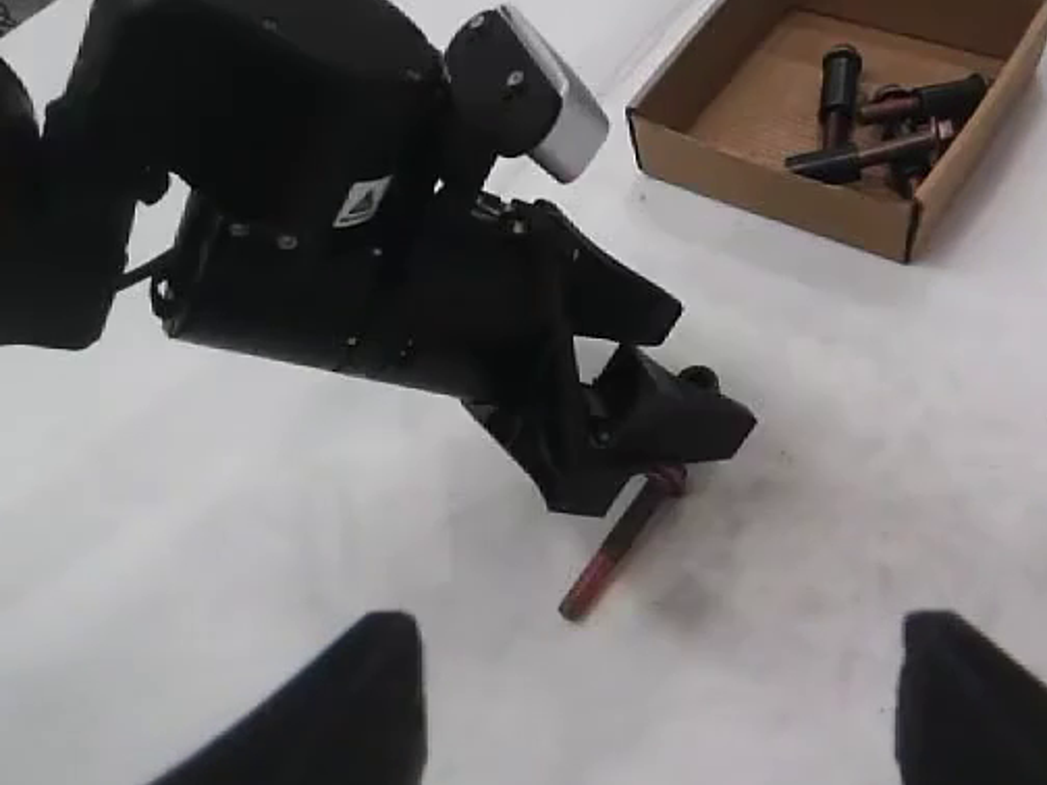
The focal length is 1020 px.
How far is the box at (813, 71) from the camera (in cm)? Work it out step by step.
Physical span ≈ 15.6 cm
Endpoints: (693, 31), (992, 133)
Apparent span = √((992 − 693)² + (133 − 31)²) = 316 px
Distance = focal length × physical span ÷ apparent span = 1020 × 15.6 ÷ 316 = 50.4 cm
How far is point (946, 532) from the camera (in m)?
0.383
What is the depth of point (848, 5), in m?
0.554
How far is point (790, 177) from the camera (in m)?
0.457
